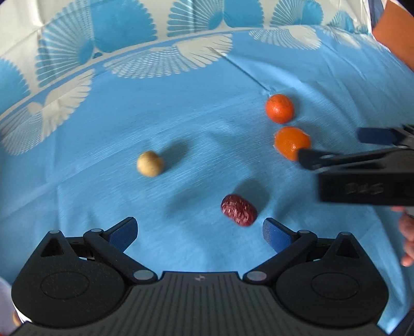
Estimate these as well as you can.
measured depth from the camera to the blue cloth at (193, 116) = 22.3 centimetres
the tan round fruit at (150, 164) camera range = 17.4 centimetres
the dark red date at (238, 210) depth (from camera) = 15.0 centimetres
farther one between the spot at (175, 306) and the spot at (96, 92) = The spot at (96, 92)
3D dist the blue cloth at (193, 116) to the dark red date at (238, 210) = 12.7 centimetres
